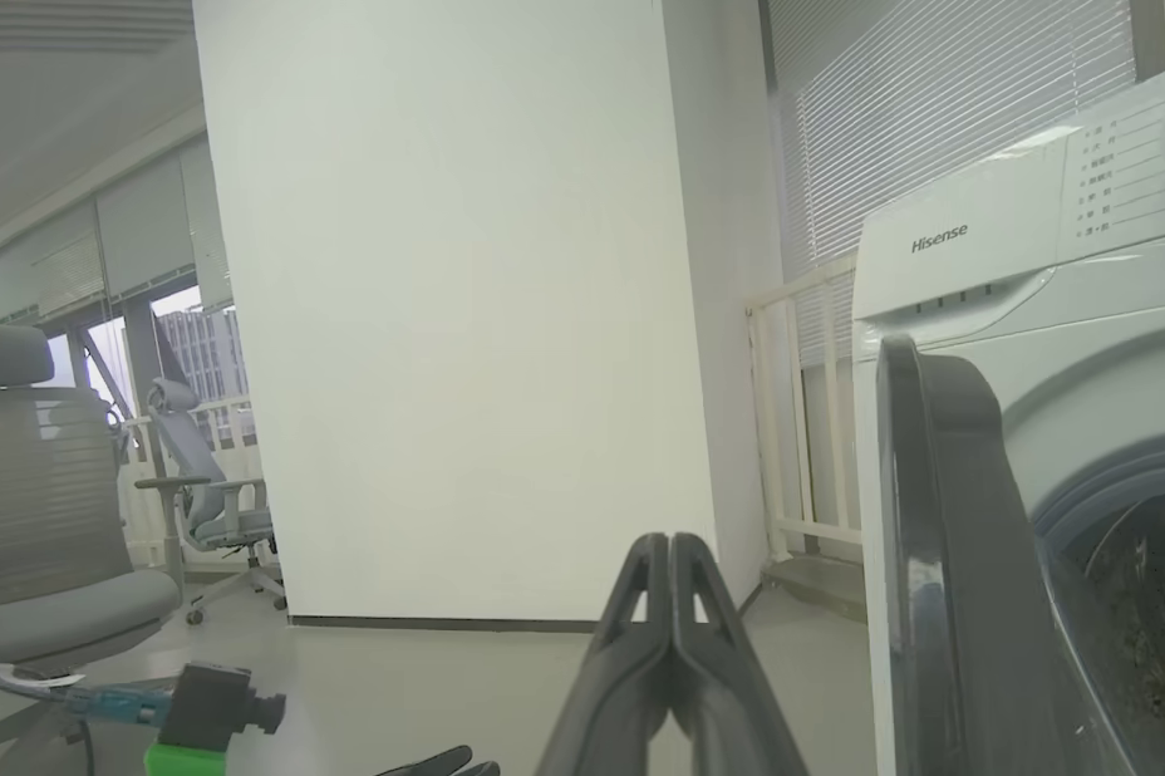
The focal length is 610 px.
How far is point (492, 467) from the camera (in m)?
1.86
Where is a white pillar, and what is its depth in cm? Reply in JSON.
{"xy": [453, 315], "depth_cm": 183.2}
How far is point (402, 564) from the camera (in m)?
2.02
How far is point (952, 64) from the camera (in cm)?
147.0
